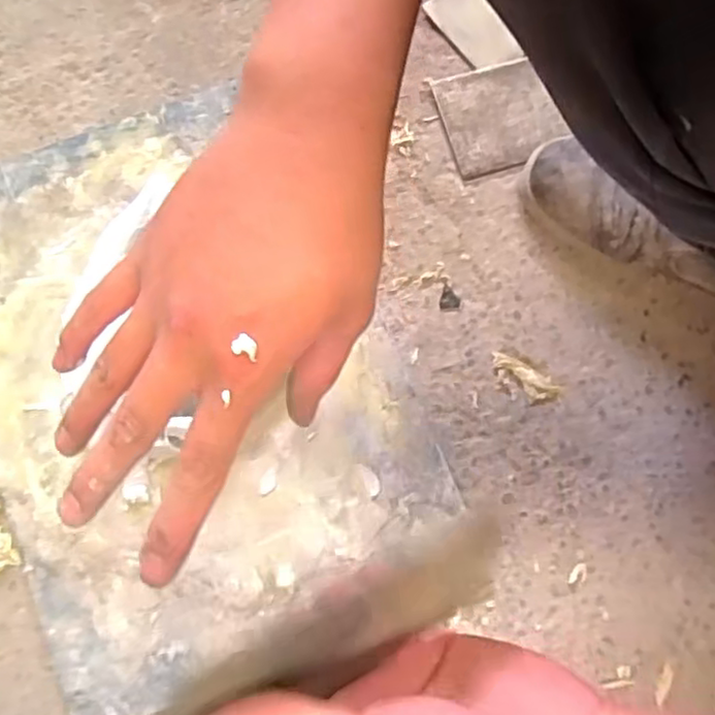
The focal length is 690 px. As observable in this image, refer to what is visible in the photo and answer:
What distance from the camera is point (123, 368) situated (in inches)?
10.84

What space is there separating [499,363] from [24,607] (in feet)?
1.37

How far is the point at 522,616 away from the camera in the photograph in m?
0.57

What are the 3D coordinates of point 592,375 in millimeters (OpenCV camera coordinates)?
(192, 13, 599)

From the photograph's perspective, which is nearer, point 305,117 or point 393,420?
point 305,117

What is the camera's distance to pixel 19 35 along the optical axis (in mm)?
564

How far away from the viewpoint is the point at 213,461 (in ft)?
0.85

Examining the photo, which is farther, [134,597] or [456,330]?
[456,330]

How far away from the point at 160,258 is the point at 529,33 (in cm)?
16.5

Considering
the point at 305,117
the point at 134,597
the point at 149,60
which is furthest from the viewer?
the point at 149,60

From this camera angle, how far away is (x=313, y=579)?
54.0 cm

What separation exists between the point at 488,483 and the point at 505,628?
109 millimetres

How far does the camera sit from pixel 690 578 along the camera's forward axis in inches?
23.36

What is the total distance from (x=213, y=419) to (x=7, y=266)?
14.50 inches

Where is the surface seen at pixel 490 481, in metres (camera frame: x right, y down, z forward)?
(0.104, 0.097, 0.579)

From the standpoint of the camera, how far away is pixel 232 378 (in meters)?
0.25

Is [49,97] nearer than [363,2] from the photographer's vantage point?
No

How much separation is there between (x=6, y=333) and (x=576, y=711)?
0.47 meters

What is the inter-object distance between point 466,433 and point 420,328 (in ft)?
0.30

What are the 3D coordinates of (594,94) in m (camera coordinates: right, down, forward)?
(0.088, -0.099, 0.262)

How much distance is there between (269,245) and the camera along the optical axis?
24.0 cm

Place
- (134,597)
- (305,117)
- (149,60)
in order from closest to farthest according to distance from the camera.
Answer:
(305,117)
(134,597)
(149,60)

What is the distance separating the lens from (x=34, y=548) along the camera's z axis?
516mm
